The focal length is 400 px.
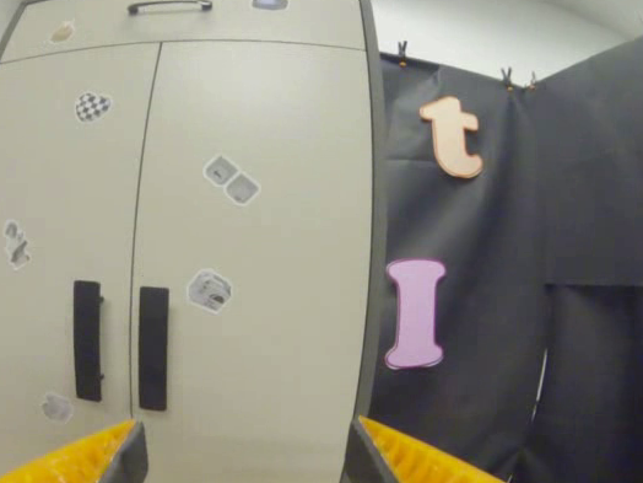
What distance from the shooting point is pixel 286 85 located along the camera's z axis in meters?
0.424

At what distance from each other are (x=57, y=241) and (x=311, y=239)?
28.1cm

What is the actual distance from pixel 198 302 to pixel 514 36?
1.622 m

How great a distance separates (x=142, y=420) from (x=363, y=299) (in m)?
0.292

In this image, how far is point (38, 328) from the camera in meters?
0.347

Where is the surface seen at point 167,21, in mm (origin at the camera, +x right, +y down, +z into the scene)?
(-180, -335, 411)

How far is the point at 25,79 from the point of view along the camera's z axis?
36.5 cm

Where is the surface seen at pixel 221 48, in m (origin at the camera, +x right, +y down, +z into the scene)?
(-0.108, -0.272, 0.418)

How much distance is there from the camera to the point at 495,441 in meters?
1.008

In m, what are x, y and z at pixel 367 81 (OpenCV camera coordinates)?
(0.063, -0.219, 0.441)

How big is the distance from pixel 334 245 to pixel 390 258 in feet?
2.035

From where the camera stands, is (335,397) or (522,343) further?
(522,343)

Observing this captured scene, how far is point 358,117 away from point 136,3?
35.6 centimetres

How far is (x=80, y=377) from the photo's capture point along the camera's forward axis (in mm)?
323

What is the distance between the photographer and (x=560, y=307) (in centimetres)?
101.6

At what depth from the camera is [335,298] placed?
0.409 meters

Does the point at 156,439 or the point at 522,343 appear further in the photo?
the point at 522,343

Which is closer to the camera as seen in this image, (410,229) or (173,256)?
(173,256)

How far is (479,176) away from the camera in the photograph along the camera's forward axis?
1.088m

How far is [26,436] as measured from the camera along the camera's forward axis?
0.331 meters

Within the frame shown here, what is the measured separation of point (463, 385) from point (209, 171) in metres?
0.970
